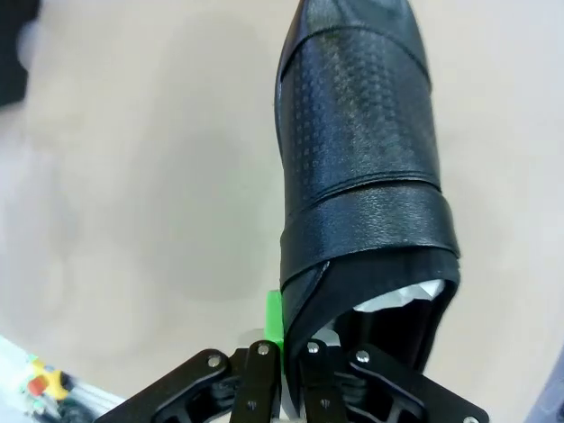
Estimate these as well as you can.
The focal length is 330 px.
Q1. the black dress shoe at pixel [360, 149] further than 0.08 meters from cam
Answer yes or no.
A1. yes

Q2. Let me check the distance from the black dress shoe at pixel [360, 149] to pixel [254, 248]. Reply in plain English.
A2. A string stretched from the black dress shoe at pixel [360, 149] to pixel [254, 248] would measure 0.210 meters.

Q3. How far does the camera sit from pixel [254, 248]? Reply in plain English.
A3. The distance between the lens and pixel [254, 248] is 0.304 meters.

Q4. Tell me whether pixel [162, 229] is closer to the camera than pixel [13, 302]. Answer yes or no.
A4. yes

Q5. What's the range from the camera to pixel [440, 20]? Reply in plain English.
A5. In this image, the depth of pixel [440, 20] is roughly 0.247 meters.

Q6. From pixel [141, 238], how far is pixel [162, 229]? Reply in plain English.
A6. Going straight from pixel [141, 238] to pixel [162, 229] covers 0.030 meters.

